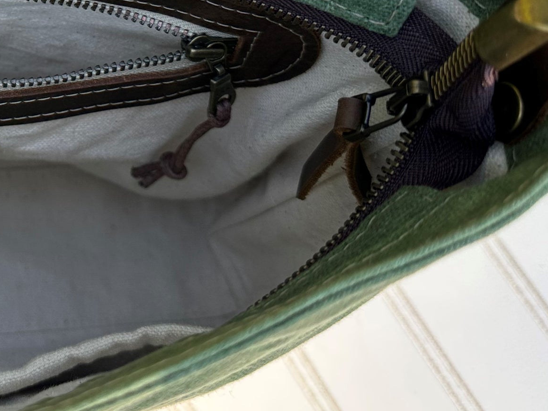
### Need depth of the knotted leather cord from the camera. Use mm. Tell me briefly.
Somewhere near 355 millimetres.

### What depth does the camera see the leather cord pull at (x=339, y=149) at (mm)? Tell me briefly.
About 286 millimetres.

